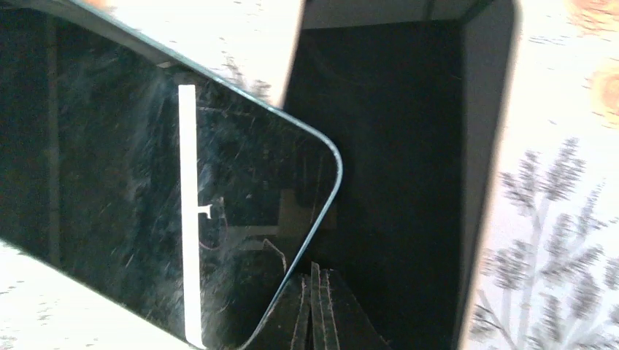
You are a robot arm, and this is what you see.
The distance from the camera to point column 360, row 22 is 0.109 metres.
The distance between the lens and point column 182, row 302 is 0.103 metres.
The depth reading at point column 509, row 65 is 0.114 metres.
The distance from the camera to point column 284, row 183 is 0.105 metres.
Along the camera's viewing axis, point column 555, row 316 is 0.117 metres out.
